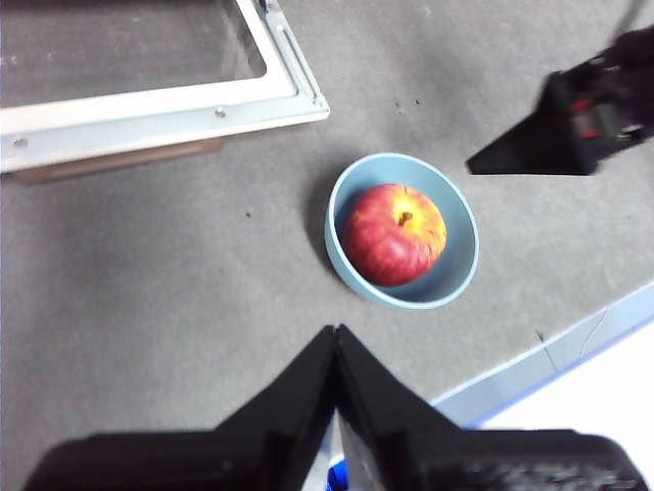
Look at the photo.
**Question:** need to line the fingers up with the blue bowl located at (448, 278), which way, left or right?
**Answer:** right

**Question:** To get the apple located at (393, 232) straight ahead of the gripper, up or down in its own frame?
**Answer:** down

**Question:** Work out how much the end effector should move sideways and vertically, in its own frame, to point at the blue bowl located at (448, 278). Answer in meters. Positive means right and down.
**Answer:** 0.083, 0.072

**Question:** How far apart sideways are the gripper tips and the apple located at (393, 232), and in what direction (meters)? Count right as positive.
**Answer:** 0.040

